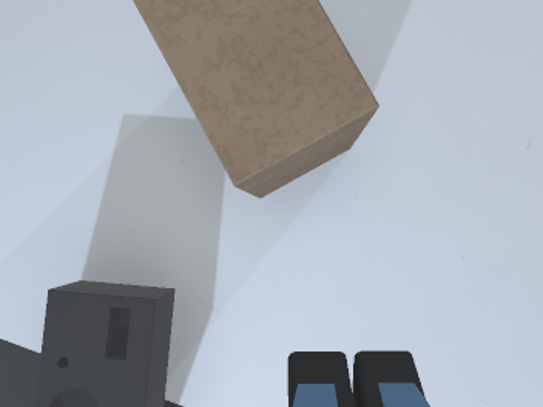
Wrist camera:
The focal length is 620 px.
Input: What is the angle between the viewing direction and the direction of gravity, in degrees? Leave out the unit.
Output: 3
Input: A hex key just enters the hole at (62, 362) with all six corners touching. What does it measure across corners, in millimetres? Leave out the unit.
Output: 5
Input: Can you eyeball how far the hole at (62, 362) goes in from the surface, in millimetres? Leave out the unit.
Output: 3
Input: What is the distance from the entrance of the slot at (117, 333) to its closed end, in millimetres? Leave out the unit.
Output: 7
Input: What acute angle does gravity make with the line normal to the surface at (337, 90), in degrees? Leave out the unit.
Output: 0
